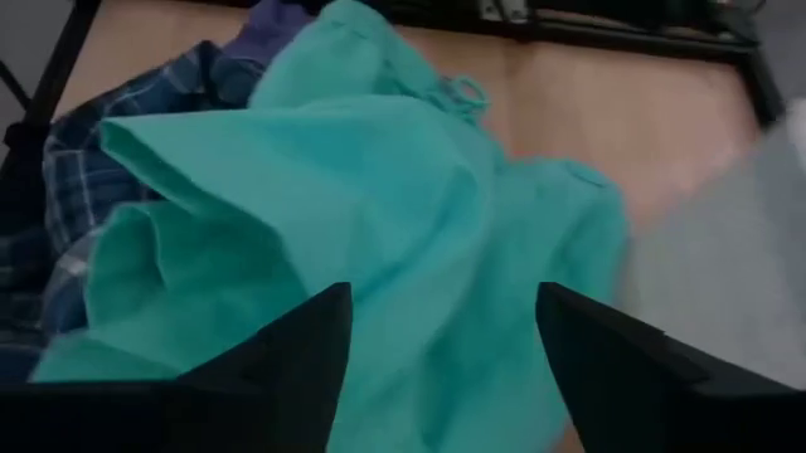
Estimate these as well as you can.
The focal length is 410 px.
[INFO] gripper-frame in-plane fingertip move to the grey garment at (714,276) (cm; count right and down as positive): [15.3, 4.3]
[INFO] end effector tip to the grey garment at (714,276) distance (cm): 18.5
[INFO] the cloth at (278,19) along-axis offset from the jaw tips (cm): 36.2
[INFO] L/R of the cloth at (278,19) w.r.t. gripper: left
